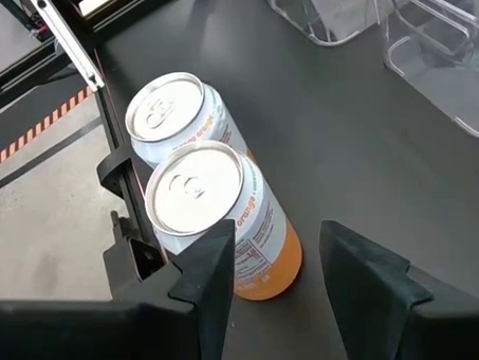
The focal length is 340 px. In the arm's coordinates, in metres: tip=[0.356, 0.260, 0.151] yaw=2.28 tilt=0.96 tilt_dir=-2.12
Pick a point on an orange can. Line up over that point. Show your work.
Orange can: pixel (208, 186)
Going straight down, the gripper lands at: (353, 307)
Offset right in the picture: about -0.048 m
Offset up in the picture: about 0.042 m
Picture right, in the arm's axes = (cos(yaw), sin(yaw)) = (cos(2.28), sin(2.28)) = (-0.651, 0.759)
Picture up, in the arm's axes = (-sin(yaw), cos(yaw)) = (-0.759, -0.651)
Move = offset right * picture right + offset up * picture up = -0.048 * (-0.651, 0.759) + 0.042 * (-0.759, -0.651) = (-0.001, -0.064) m
Target = tip + move = (0.356, 0.260) + (-0.001, -0.064) = (0.355, 0.196) m
Distance to move = sqrt((-0.001)^2 + (-0.064)^2) = 0.064 m
Lined up to begin with (within 0.02 m)? 0.064 >= 0.02, so no
